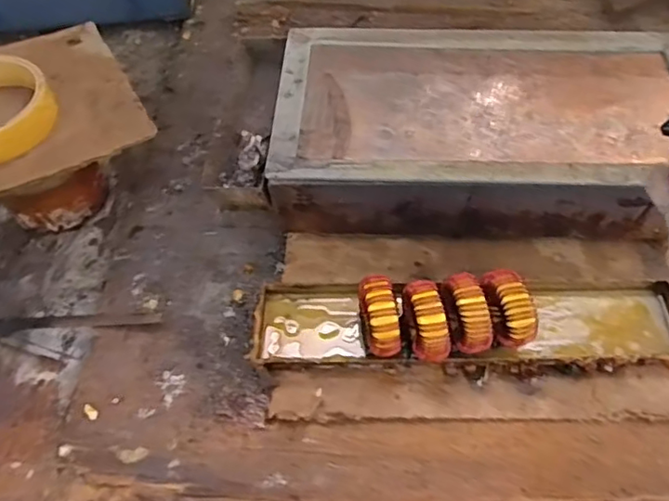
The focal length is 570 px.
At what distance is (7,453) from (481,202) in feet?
1.210

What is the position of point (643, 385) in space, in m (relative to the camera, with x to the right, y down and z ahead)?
(0.213, 0.093, 0.386)

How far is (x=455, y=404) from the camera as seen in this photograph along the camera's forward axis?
1.272 ft

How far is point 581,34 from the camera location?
18.12 inches

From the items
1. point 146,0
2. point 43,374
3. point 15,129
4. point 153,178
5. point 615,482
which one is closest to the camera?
point 615,482

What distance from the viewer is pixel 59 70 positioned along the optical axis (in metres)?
0.456

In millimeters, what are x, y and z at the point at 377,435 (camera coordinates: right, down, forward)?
(29, 121, 384)

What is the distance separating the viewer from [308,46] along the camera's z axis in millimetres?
467

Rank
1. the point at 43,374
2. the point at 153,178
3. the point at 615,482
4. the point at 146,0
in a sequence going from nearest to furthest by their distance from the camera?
1. the point at 615,482
2. the point at 43,374
3. the point at 153,178
4. the point at 146,0

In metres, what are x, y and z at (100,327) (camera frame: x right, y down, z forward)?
(-0.172, 0.056, 0.442)

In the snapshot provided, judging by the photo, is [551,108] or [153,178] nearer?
[551,108]

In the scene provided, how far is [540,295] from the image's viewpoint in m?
0.417

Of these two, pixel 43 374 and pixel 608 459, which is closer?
pixel 608 459

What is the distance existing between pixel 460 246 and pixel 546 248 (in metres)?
0.069

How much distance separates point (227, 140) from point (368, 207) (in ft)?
0.398

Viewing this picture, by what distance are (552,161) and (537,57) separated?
11.7 centimetres

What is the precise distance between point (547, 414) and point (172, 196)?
1.132 ft

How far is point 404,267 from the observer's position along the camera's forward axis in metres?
0.444

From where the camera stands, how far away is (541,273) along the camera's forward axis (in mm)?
433

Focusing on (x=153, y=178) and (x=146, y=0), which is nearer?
(x=153, y=178)

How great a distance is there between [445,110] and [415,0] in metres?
0.285

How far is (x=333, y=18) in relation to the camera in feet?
2.054

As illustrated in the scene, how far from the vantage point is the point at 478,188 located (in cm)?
39.0
